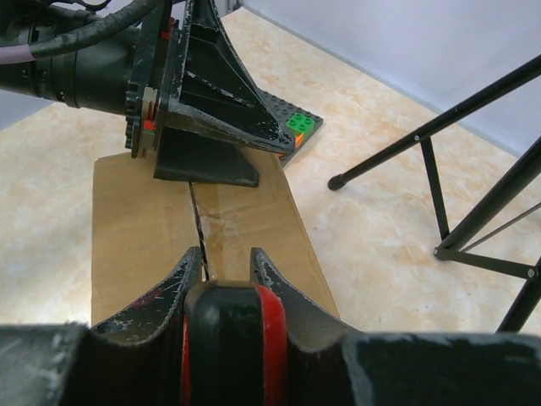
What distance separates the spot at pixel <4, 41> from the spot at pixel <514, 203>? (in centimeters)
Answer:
57.8 centimeters
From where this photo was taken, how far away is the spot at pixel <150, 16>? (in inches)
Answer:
7.5 inches
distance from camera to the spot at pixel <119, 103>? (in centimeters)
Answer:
21.8 centimeters
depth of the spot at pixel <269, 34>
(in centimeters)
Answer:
71.4 centimeters
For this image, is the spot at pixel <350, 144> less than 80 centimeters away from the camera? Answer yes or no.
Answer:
yes
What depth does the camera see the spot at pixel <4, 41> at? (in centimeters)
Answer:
18.2 centimeters
